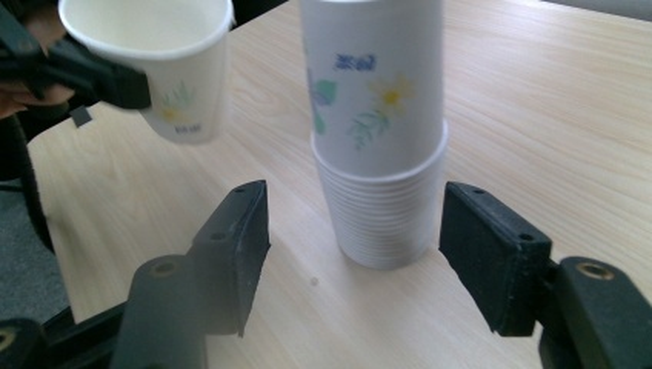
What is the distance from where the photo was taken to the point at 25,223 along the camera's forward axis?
1.280 m

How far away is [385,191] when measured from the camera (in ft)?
0.544

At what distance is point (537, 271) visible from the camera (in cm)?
7.0

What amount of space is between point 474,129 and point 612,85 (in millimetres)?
139

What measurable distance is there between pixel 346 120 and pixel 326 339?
0.146 meters

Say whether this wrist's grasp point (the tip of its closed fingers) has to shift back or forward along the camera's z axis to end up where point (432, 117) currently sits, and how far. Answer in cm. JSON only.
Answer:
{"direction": "forward", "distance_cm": 3.6}

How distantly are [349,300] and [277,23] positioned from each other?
437 millimetres

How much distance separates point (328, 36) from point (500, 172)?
21.1 cm

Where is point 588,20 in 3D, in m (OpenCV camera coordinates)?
(0.299, -0.186, 0.377)

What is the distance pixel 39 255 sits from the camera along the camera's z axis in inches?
45.94

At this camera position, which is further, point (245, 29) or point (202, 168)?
point (245, 29)

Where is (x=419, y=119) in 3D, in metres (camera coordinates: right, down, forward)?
(0.040, -0.028, 0.142)

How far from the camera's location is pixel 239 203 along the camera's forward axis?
87 millimetres

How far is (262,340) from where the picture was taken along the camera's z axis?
220 mm

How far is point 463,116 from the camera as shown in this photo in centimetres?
31.8

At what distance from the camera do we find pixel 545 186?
0.838 ft

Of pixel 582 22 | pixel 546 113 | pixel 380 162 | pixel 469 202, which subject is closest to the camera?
pixel 469 202

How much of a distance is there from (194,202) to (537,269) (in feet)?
0.951

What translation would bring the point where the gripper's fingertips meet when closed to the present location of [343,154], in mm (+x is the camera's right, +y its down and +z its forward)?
(0, -20, 44)

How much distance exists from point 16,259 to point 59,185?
1182 millimetres

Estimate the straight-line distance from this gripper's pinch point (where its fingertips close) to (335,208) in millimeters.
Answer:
87

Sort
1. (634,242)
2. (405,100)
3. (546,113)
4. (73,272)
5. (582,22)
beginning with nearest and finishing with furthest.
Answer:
(405,100)
(634,242)
(73,272)
(546,113)
(582,22)

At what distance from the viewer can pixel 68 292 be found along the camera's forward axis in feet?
0.882

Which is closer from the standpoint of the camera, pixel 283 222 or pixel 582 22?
pixel 283 222

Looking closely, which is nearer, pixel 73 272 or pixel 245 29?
pixel 73 272

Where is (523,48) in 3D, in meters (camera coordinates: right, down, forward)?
(0.218, -0.150, 0.366)

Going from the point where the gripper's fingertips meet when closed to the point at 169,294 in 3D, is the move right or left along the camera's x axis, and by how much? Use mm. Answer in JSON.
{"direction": "left", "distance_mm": 36}
